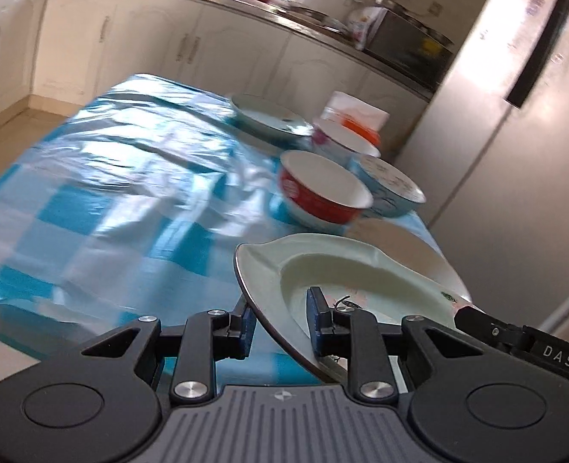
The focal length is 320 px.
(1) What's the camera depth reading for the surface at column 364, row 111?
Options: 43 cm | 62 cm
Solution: 62 cm
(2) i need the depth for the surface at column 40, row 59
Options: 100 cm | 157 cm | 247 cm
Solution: 100 cm
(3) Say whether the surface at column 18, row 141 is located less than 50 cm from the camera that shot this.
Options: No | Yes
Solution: No
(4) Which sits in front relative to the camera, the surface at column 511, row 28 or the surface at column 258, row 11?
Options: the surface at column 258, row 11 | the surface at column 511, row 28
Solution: the surface at column 511, row 28
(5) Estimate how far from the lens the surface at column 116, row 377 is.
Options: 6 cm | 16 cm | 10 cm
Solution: 6 cm
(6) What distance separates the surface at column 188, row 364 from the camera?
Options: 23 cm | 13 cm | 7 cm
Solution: 7 cm
